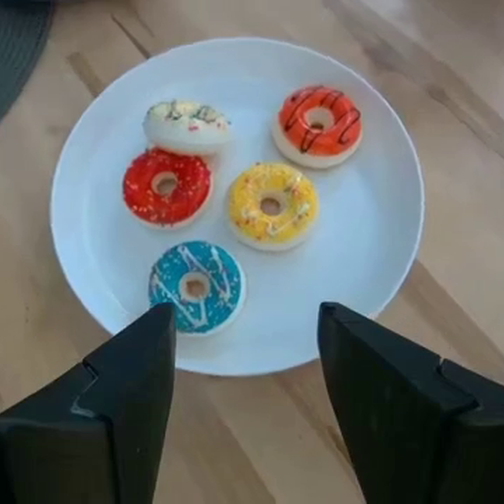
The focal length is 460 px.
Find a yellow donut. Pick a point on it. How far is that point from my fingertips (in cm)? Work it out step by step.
Where the fingertips would meet: pixel (258, 329), depth ≈ 10.9 cm
Yellow donut: pixel (273, 182), depth ≈ 24.2 cm
Ahead = object depth - fingertip depth = 24.2 - 10.9 = 13.3 cm
Right of the fingertips ≈ 2.1 cm
Down from the fingertips ≈ -5.5 cm
Distance = √(ahead² + right² + down²) = √(13.3² + 2.1² + (-5.5)²) = 14.5 cm
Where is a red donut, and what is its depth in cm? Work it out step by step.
Location: (164, 205)
Opposite edges: (123, 187), (210, 187)
Apparent size = 210 - 123 = 87 px
Physical size ≈ 4.7 cm
Distance from the camera = focal length · physical size / apparent size = 460 · 4.7 / 87 = 24.9 cm
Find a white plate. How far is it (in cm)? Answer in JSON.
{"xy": [235, 74], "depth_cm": 28.0}
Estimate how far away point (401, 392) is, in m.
0.071
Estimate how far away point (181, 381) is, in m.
0.232
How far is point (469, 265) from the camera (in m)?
0.243
